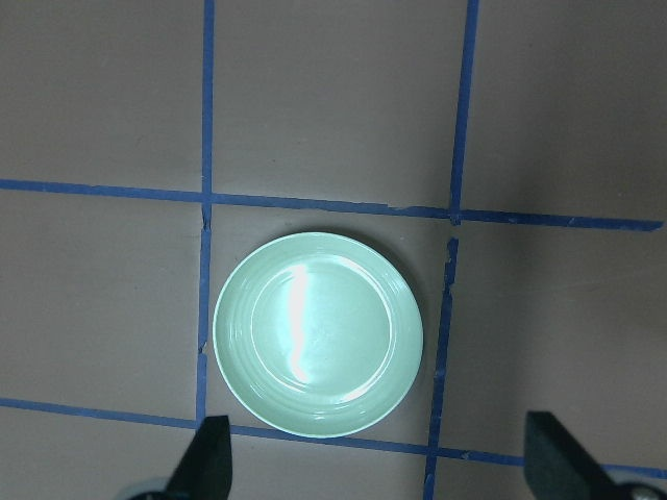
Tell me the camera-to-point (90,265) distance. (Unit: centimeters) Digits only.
50.0

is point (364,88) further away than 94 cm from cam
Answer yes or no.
No

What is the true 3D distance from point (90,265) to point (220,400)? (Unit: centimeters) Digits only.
19.6

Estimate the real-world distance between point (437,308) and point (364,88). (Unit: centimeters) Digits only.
22.2

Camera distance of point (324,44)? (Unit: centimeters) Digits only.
44.8

